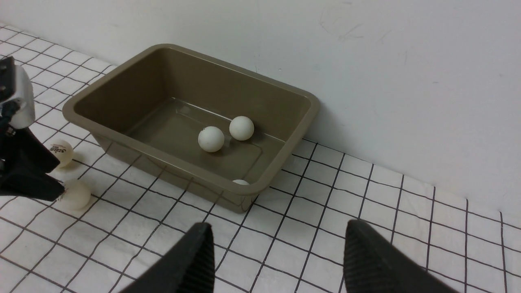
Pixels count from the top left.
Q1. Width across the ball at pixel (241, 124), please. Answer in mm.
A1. 39 millimeters.

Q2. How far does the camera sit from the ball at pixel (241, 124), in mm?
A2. 573 millimeters.

